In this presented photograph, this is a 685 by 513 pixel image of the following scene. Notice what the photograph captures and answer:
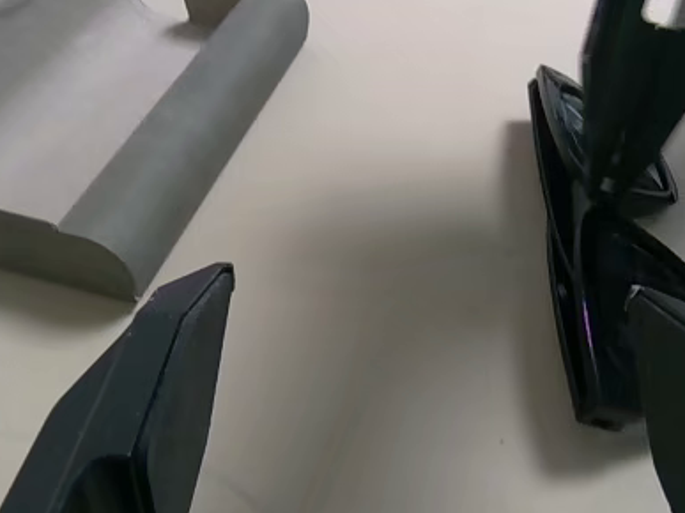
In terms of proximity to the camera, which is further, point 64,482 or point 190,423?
point 190,423

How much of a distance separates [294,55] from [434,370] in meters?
0.16

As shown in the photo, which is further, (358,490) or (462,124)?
(462,124)

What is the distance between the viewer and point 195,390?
0.11m

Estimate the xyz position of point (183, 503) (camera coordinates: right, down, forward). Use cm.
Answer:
(-2.3, 3.5, 10.0)

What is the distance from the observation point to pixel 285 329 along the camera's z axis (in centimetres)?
21.3

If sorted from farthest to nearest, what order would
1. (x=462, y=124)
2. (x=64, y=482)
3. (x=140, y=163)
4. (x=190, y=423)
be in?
(x=462, y=124) → (x=140, y=163) → (x=190, y=423) → (x=64, y=482)

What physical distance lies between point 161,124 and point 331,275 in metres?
0.07

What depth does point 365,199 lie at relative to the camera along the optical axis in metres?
0.25

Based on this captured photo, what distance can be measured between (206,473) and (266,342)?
4.3 cm

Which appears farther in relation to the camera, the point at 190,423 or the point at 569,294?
the point at 569,294

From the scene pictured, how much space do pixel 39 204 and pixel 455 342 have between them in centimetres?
14.9

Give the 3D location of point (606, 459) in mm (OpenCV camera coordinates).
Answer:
(72, 55, 186)

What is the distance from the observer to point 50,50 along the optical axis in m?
0.27

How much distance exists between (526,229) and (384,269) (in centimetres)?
5.4

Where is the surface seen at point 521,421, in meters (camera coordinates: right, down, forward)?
(0.050, 0.046, 0.193)

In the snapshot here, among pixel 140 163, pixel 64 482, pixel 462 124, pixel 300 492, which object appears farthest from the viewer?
pixel 462 124

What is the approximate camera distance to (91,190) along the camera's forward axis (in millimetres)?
212

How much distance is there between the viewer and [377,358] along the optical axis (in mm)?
206

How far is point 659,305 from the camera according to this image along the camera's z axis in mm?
113

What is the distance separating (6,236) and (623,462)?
18.8cm

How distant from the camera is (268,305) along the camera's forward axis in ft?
0.72

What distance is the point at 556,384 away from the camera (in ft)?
0.66
